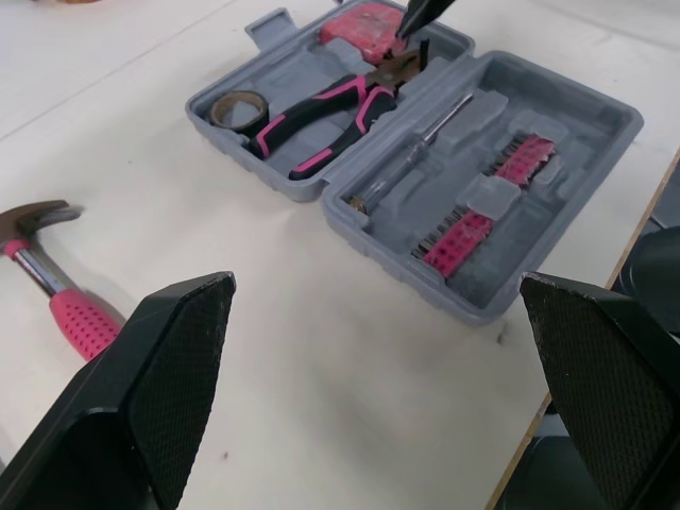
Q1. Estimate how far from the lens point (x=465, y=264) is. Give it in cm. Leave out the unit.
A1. 23.1

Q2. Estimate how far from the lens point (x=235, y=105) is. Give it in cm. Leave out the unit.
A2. 30.2

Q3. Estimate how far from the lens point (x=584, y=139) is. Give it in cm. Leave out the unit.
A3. 28.0

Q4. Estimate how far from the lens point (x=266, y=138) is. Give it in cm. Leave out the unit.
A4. 27.3

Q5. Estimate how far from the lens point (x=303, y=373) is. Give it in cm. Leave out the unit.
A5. 20.8

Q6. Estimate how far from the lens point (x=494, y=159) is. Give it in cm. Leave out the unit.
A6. 27.2

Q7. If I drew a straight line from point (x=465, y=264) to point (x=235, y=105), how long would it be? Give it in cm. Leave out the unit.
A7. 19.6

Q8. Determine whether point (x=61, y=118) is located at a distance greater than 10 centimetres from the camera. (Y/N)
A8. Y

